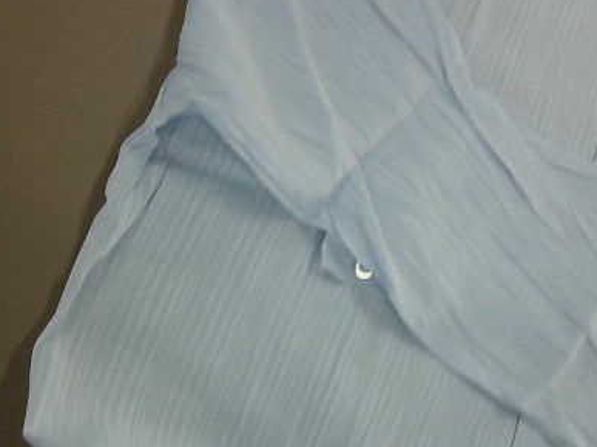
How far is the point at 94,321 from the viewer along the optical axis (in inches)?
12.98

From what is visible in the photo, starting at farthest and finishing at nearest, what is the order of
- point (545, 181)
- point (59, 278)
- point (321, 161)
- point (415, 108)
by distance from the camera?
point (545, 181)
point (415, 108)
point (321, 161)
point (59, 278)

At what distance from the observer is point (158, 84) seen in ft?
1.164

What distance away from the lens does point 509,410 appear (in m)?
0.413

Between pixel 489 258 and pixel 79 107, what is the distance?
24.1cm

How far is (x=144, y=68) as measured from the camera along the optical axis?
0.353m

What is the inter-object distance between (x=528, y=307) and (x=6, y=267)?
290 mm

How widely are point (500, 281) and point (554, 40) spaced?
0.509 feet

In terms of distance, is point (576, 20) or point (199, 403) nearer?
point (199, 403)

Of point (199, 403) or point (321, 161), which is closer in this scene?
point (199, 403)

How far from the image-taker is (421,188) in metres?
0.405

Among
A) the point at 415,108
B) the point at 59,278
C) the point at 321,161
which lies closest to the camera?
the point at 59,278

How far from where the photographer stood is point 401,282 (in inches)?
15.64

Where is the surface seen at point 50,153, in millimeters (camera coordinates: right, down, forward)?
(-115, -33, 330)

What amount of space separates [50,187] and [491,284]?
0.249 meters

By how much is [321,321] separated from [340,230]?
0.050 m

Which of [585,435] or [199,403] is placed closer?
[199,403]

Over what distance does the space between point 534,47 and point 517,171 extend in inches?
3.11

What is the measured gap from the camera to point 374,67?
0.404m

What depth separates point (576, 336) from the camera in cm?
43.8

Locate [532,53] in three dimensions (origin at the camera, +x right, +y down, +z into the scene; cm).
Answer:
(14.1, -10.3, 45.0)

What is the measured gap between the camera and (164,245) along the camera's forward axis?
0.347m

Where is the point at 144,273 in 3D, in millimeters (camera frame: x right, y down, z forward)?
(-74, 24, 341)
